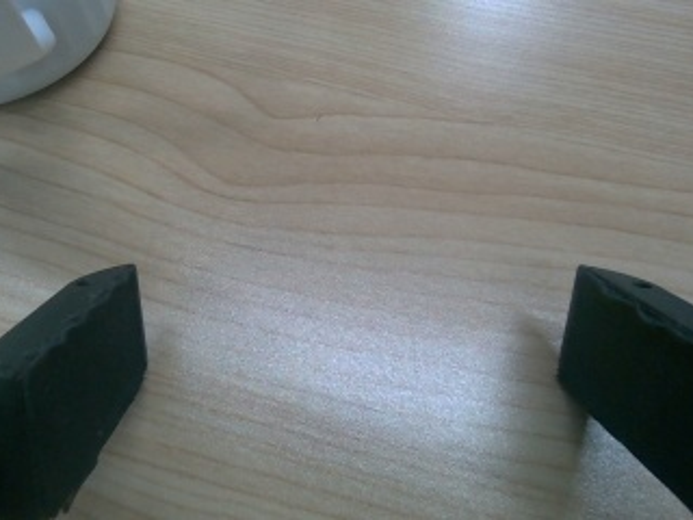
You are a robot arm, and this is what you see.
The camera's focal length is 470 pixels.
Query: Is it more than 19 centimeters from the camera to the spot at [646, 202]?
A) No
B) Yes
Result: A
Query: Is it more than 9 centimeters from the camera to the spot at [92, 399]?
A) Yes
B) No
Result: B
Query: Is it more than 7 centimeters from the camera to the spot at [338, 323]?
A) Yes
B) No
Result: A
Query: Is it more than 40 centimeters from the camera to the spot at [644, 85]?
A) Yes
B) No
Result: B
Query: Is it more than 20 centimeters from the camera to the spot at [336, 495]?
A) No
B) Yes
Result: A
Query: Is it more than 7 centimeters from the camera to the spot at [354, 378]?
A) Yes
B) No
Result: A
